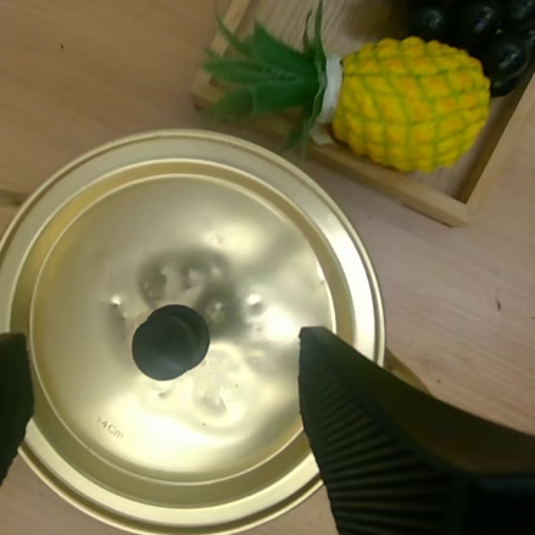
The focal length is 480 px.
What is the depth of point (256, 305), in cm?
19.6
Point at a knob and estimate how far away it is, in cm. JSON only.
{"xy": [171, 340], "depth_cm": 17.2}
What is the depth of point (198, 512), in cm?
19.9
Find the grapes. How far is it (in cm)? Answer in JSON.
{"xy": [479, 0], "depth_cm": 21.2}
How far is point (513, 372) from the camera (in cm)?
25.6
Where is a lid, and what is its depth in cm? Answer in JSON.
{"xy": [188, 244], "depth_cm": 19.9}
